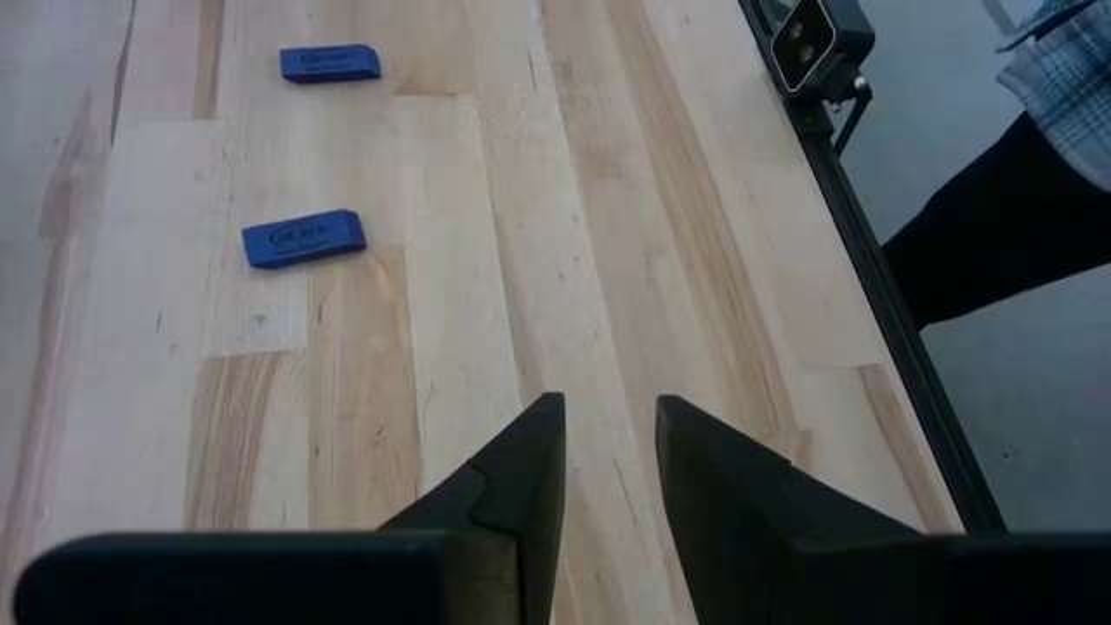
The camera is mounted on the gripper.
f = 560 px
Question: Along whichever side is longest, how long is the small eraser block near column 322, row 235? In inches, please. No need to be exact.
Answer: about 2 inches

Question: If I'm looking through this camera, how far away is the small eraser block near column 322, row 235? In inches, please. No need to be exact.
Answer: about 10 inches

